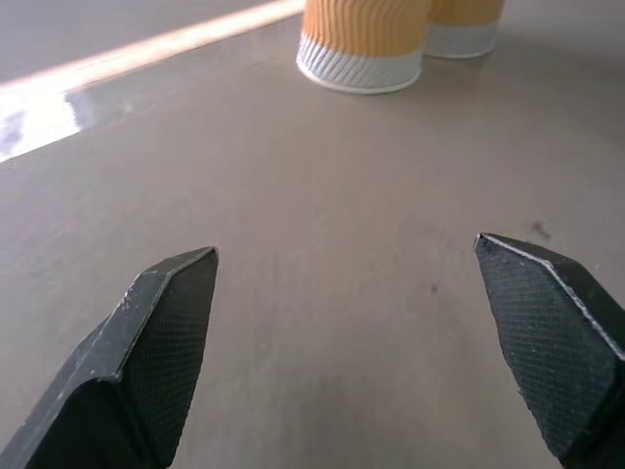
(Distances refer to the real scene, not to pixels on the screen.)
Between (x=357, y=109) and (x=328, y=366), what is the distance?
0.138 m

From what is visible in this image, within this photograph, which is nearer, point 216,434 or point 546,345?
point 546,345

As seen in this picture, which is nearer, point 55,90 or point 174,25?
point 55,90

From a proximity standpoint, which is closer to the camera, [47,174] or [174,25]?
[47,174]

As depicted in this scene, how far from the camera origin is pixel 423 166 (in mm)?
172

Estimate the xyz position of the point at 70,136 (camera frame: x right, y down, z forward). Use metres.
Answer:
(-0.114, -0.047, 0.178)

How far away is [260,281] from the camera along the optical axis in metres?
0.128

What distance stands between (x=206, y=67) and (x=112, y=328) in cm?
20.3

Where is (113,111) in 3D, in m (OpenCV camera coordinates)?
(-0.101, -0.063, 0.193)

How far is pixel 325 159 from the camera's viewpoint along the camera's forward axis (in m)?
0.173

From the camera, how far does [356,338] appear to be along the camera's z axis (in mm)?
117

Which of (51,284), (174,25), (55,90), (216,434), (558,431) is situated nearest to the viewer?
(558,431)

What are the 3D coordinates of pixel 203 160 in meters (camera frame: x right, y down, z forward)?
(-0.048, -0.033, 0.169)

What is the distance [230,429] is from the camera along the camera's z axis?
0.315ft

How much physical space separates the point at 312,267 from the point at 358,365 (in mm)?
38

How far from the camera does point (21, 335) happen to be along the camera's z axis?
11.2cm

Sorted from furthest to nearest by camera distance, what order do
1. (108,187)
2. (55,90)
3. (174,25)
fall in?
(174,25) → (55,90) → (108,187)

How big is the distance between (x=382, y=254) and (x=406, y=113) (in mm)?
95

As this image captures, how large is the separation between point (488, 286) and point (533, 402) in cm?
2.8

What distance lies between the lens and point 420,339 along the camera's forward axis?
116 millimetres

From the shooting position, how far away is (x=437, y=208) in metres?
0.154

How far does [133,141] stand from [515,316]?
169mm

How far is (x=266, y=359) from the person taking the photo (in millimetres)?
110
